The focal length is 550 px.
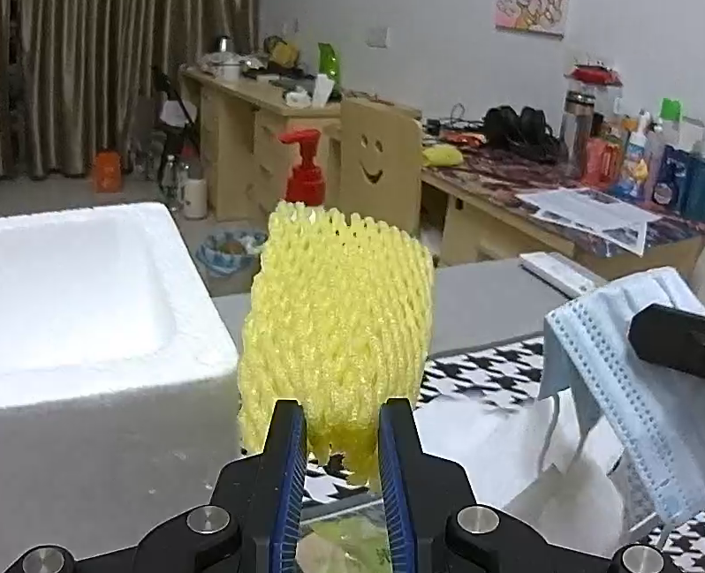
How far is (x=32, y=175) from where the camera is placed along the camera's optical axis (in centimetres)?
326.5

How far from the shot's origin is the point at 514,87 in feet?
5.308

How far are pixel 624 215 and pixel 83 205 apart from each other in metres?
2.834

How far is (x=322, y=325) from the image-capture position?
0.149 metres

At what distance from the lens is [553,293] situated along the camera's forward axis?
64.3 centimetres

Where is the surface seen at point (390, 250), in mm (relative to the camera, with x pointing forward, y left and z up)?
(191, -13, 13)

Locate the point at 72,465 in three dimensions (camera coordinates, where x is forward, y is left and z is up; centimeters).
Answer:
(15.8, 9.3, -6.0)

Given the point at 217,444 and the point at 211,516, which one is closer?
the point at 211,516

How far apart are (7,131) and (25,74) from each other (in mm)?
432

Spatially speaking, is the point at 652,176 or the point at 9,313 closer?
the point at 9,313

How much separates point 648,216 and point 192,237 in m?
2.103

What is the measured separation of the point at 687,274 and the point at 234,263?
137.2 centimetres

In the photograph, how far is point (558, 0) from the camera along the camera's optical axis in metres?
1.379

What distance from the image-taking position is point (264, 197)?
7.021ft

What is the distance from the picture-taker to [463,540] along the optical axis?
0.075 meters

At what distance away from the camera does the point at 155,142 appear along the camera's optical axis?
3157mm

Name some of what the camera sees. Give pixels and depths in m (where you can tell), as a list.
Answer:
- white foam box (10,341): 0.278 m
- yellow foam net sleeve (338,332)
- blue face mask (659,385): 0.158 m

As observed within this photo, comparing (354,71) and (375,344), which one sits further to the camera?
(354,71)
